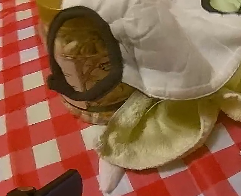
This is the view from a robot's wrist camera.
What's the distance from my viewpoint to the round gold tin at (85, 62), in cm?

22.8 cm

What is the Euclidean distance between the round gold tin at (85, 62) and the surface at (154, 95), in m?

0.064 m

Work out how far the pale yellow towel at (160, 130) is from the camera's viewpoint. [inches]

10.4 in

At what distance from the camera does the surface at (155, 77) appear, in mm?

204 mm

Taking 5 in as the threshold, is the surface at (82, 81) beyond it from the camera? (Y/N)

Y

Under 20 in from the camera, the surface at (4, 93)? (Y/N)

Y

